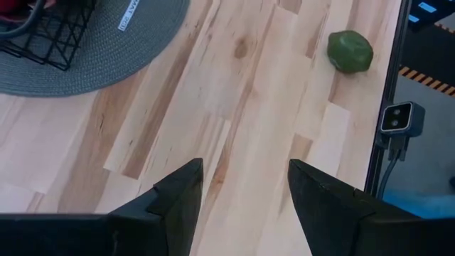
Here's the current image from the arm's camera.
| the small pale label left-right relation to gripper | left |
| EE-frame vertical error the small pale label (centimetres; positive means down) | -9.7 |
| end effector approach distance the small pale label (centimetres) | 24.7 |
